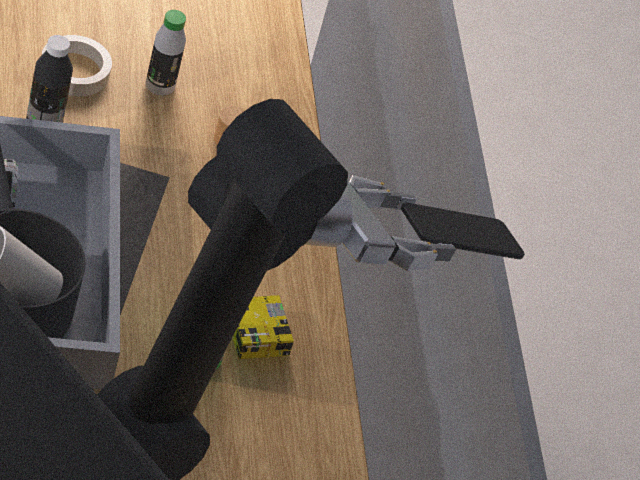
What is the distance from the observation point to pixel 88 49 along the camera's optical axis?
3.843 metres

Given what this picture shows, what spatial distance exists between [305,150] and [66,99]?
2.878 ft

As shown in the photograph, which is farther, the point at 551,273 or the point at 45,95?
the point at 551,273

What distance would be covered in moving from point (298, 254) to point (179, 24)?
0.367 meters

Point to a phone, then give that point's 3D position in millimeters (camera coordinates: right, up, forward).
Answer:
(462, 230), at (174, 12, 3277)

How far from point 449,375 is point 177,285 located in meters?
0.382

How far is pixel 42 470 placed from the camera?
2.990 meters

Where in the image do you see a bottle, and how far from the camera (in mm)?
(167,54), 3774 mm

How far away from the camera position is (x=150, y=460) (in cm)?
279.9

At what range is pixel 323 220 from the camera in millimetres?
3107

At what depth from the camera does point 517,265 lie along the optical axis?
4883mm

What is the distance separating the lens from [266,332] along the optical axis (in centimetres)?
352.0

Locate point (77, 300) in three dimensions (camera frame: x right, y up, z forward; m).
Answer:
(-0.318, -0.079, 3.529)

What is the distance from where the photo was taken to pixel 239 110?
3.776 meters

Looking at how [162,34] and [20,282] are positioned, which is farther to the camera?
[162,34]

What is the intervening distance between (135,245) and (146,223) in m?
0.045

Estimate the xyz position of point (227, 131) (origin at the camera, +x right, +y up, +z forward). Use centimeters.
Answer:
(-10.1, 11.8, 292.7)

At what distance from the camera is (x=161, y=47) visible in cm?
376.9
